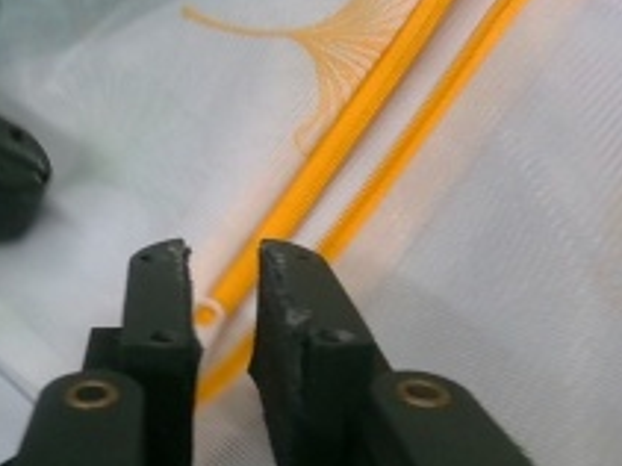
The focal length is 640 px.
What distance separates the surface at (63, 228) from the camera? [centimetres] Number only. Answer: 13.9
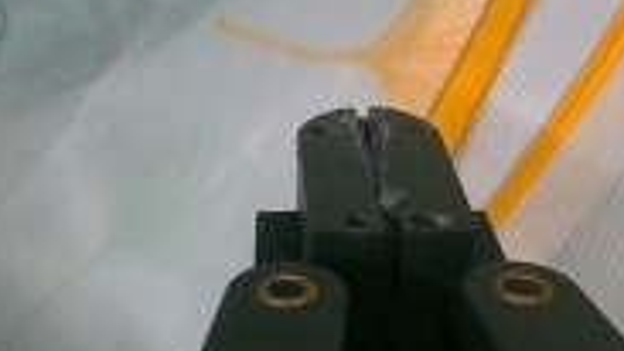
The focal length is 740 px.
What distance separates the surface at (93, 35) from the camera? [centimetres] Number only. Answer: 16.4
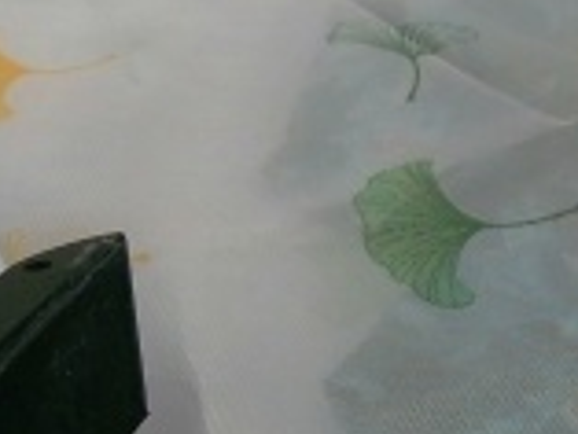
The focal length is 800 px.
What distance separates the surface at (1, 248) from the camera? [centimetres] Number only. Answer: 22.6
